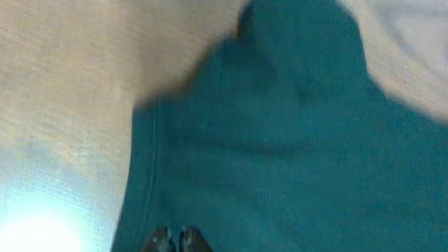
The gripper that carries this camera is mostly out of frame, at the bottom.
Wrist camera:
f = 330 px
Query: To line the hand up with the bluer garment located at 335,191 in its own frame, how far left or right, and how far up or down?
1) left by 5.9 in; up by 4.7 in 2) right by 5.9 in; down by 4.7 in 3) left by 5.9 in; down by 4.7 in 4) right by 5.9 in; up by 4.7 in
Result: 2
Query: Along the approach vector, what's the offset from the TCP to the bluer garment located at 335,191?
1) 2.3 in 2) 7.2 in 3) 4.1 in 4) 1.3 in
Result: 2
